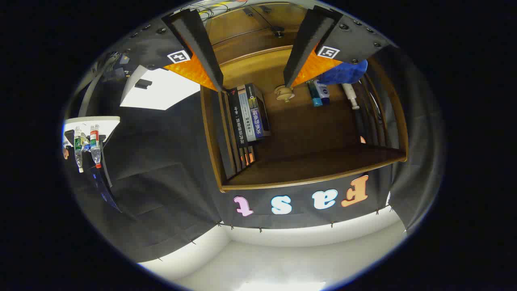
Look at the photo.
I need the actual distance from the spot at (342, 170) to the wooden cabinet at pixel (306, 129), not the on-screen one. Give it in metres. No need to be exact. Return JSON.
{"estimate_m": 0.36}
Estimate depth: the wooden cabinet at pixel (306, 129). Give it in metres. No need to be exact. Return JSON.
{"estimate_m": 0.63}
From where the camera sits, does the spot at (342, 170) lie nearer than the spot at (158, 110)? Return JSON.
{"estimate": true}
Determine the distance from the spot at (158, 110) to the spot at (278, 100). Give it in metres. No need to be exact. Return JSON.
{"estimate_m": 1.29}
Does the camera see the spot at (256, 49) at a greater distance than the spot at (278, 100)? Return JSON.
{"estimate": false}
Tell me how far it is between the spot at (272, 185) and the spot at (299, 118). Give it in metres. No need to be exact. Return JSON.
{"estimate_m": 0.43}
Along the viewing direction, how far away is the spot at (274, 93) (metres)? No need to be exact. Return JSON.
{"estimate_m": 0.67}
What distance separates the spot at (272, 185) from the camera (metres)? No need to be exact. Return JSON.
{"estimate_m": 0.35}
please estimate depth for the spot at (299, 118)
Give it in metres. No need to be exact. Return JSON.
{"estimate_m": 0.64}
